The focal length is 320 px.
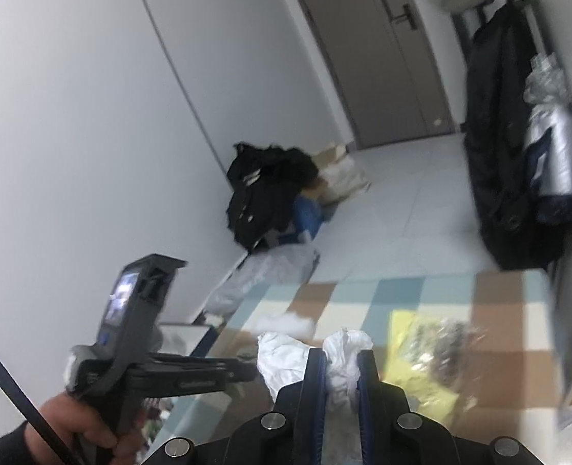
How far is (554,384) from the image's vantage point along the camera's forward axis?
0.561ft

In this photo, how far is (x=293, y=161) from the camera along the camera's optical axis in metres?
1.392

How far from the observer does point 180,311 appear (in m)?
1.220

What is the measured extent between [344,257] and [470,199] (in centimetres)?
63.3

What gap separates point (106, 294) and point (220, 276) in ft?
1.807

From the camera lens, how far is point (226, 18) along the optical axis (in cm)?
155.2

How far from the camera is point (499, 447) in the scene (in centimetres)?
4.8

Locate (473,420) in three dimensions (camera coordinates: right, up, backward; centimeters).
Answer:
(15.1, -15.3, -19.3)

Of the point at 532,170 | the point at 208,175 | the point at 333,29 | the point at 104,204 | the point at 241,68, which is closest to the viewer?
the point at 532,170

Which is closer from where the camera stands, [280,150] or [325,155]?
[280,150]

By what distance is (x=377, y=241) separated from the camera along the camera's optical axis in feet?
4.200

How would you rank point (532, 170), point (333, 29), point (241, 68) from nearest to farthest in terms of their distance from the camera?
point (532, 170) < point (241, 68) < point (333, 29)

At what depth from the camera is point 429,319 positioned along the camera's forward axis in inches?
12.17

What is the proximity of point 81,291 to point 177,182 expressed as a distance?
0.597 metres

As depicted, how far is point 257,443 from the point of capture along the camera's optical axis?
0.063 meters

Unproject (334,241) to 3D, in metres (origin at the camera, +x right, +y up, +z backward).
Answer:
(0.220, -0.043, -1.425)

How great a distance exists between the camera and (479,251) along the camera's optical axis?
0.943 m

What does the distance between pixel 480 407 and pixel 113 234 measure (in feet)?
3.861

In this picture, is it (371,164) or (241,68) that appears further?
(371,164)

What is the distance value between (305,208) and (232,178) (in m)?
0.379

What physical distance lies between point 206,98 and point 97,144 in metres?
0.612

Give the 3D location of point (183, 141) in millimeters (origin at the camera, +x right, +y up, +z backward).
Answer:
(-466, 412, -1323)

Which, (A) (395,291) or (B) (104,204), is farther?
(B) (104,204)
